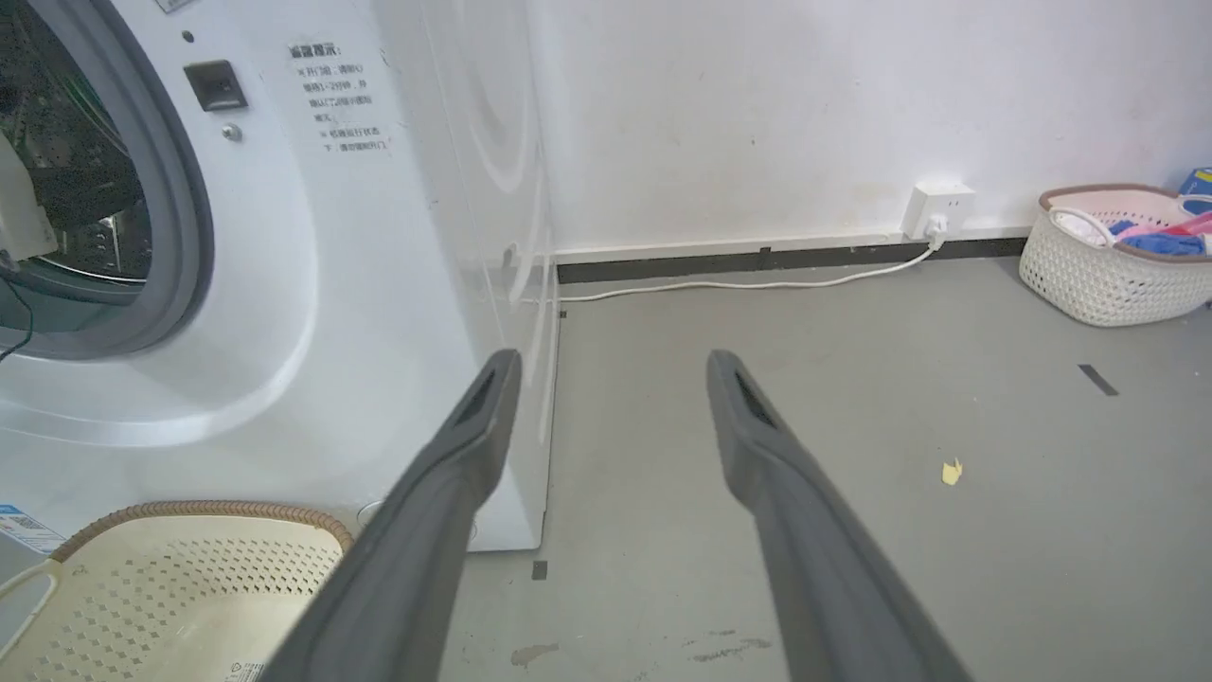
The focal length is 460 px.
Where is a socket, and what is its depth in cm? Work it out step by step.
Position in the image: (940, 197)
Edge pixels: (906, 210), (972, 210)
Size in the image = 972 - 906 = 66 px
Physical size: about 11.5 cm
Distance = focal length * physical size / size in the image = 460 * 11.5 / 66 = 80.2 cm
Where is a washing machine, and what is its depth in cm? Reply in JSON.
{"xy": [276, 259], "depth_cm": 28.0}
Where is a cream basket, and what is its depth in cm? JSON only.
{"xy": [1117, 285], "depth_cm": 67.6}
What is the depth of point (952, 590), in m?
0.46
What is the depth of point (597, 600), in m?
0.48
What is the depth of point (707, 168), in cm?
76.9
